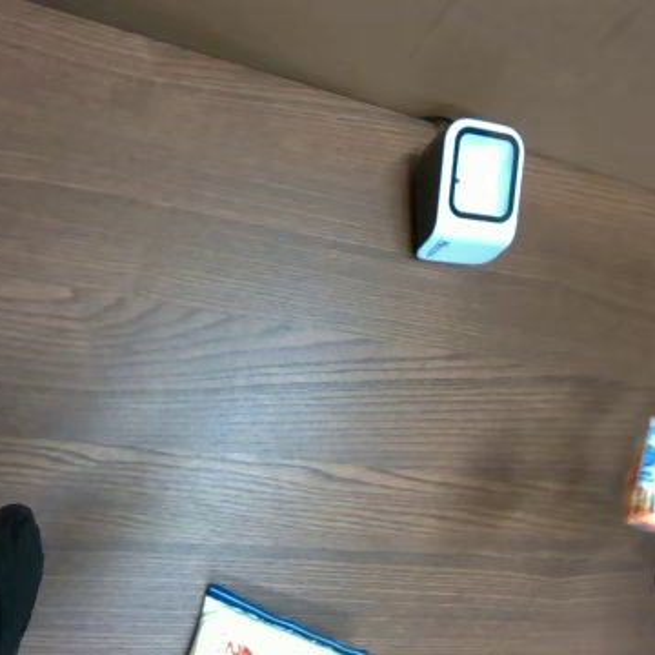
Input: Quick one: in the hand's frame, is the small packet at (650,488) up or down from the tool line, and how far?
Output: down by 21.4cm
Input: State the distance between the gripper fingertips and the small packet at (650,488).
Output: approximately 40.0cm
